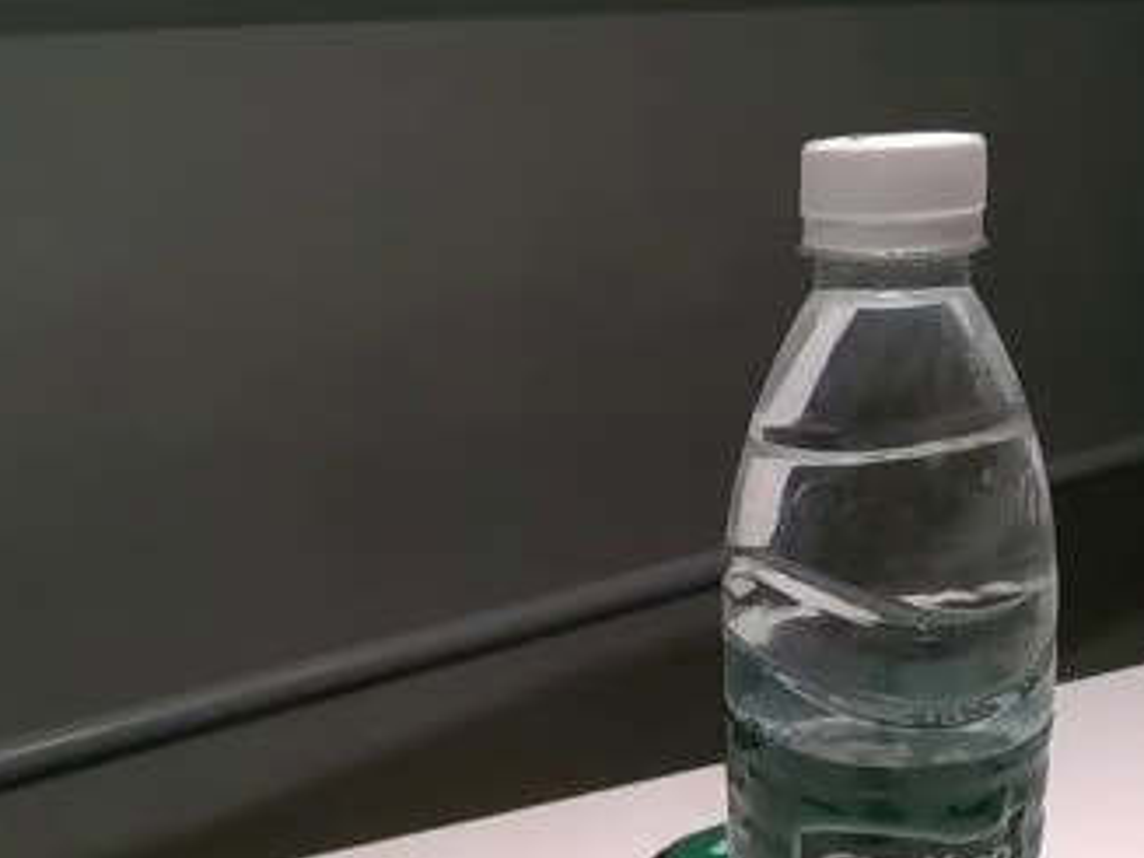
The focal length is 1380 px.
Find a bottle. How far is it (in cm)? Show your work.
Location: (893, 579)
Endpoints: (725, 689), (1051, 689)
Span in pixels = 1051 − 725 = 326 px
Actual span ≈ 6.0 cm
Depth = focal length × actual span / span in pixels = 1380 × 6.0 / 326 = 25.4 cm
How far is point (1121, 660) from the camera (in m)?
1.415
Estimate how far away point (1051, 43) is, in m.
1.130
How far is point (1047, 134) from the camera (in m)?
1.155
